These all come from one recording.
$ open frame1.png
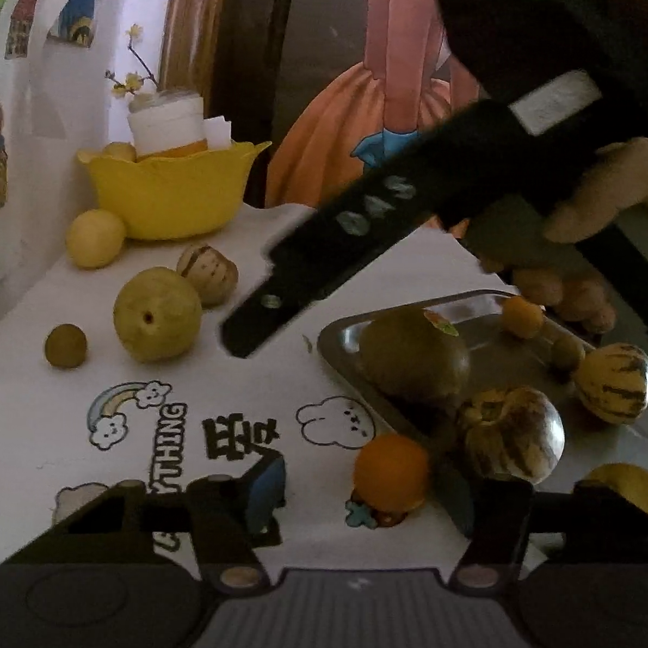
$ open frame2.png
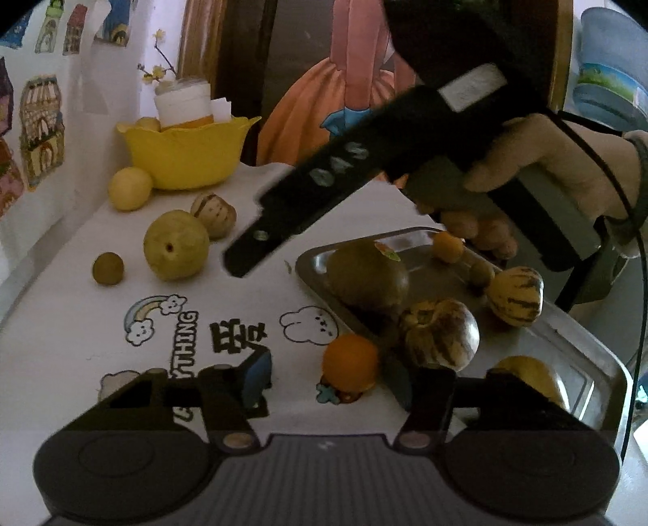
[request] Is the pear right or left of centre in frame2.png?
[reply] Left.
